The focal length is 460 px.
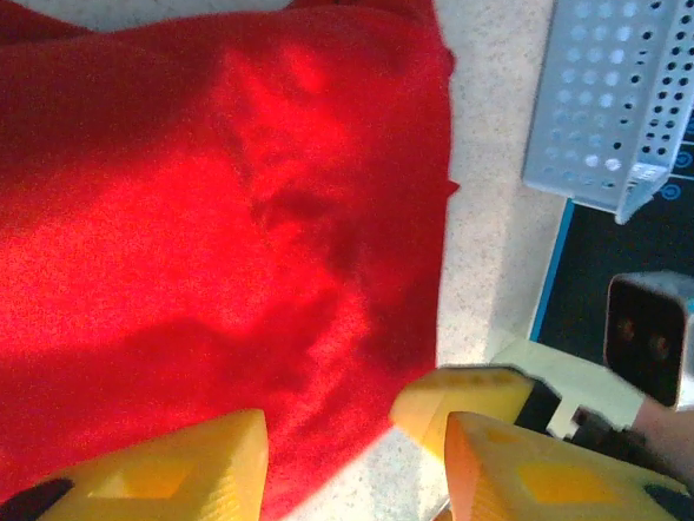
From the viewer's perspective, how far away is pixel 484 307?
1.389 ft

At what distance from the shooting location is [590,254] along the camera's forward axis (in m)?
0.59

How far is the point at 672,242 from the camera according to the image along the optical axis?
20.83 inches

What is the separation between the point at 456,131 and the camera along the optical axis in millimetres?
290

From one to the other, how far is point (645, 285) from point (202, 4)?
0.18 metres

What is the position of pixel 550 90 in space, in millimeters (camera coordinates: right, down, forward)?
(158, -132, 354)

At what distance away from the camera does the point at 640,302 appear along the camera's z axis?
17.0cm

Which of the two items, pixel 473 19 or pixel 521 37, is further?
pixel 521 37

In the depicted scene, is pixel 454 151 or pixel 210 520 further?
pixel 454 151

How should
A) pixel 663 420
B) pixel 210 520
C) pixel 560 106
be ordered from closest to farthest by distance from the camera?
pixel 210 520 → pixel 663 420 → pixel 560 106

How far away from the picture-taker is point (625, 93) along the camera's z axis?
0.32 m

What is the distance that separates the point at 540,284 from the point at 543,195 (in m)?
0.14

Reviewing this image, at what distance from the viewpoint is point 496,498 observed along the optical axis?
0.202ft

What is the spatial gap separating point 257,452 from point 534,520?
0.05m

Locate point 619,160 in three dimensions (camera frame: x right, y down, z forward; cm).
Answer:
(20.1, -7.4, 33.7)

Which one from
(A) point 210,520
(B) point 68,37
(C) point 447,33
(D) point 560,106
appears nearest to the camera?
(A) point 210,520

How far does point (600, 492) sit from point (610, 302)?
14.5 centimetres

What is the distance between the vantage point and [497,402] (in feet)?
0.67

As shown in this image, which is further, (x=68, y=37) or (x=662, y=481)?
(x=68, y=37)

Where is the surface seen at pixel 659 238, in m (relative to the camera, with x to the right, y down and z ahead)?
(0.370, -0.026, 0.537)

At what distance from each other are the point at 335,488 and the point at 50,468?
0.22m

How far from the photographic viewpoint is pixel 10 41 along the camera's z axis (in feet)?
0.36
